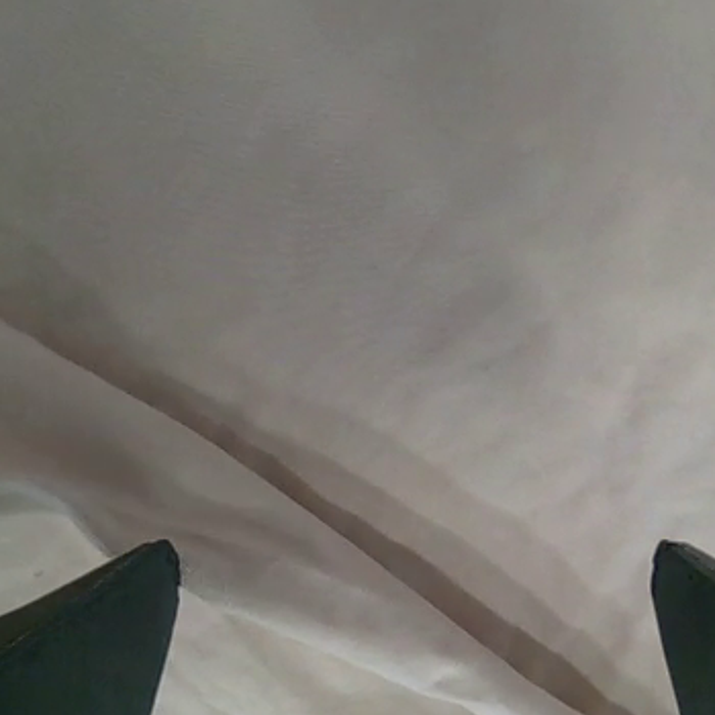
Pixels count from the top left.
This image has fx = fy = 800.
Is the wrinkled beige cloth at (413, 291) beyond where the jaws end up after a 80 mm advance along their pointing direction?
(A) Yes
(B) No
-> B
